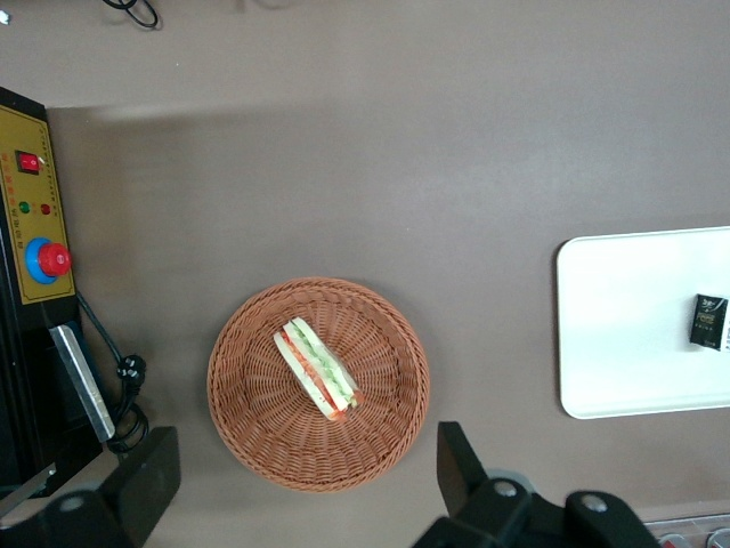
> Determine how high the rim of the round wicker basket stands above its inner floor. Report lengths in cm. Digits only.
4.5
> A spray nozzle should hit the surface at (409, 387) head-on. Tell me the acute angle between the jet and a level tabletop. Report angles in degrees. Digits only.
35
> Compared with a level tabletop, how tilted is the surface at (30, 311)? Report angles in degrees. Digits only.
86
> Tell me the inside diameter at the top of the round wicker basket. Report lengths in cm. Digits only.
27.4
